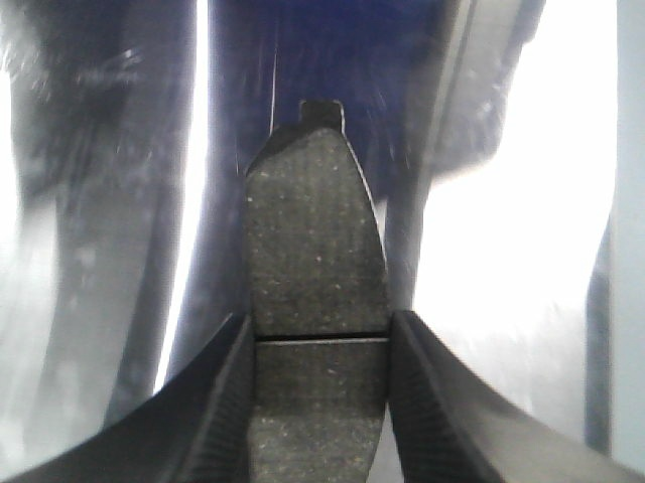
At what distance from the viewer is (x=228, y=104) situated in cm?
28.8

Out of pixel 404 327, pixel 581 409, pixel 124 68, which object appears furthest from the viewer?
pixel 124 68

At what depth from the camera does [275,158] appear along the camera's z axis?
0.372 feet

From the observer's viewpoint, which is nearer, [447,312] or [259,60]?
[447,312]

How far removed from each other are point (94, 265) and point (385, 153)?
17.0 centimetres

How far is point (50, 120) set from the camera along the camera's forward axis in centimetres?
28.8

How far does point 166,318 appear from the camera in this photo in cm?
26.3

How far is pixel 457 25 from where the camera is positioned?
0.299 metres

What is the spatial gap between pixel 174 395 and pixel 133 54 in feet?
0.866

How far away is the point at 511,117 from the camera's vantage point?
28.6 cm

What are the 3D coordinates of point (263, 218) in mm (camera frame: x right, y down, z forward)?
(-13, -1, 113)

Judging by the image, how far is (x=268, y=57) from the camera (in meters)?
0.298

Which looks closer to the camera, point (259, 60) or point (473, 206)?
point (473, 206)

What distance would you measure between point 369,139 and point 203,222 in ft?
0.343

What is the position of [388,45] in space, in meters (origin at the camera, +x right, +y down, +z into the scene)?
(0.039, -0.107, 0.297)

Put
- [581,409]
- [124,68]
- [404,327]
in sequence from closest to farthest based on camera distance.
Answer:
[404,327] < [581,409] < [124,68]

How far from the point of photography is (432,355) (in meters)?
0.096

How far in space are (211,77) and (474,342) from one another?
0.208m

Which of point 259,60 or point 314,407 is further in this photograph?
point 259,60

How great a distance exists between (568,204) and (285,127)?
0.687 feet

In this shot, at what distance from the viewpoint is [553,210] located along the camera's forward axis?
27.6cm

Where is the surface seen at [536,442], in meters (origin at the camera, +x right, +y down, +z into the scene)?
(0.029, 0.029, 0.068)

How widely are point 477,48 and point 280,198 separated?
0.230 meters
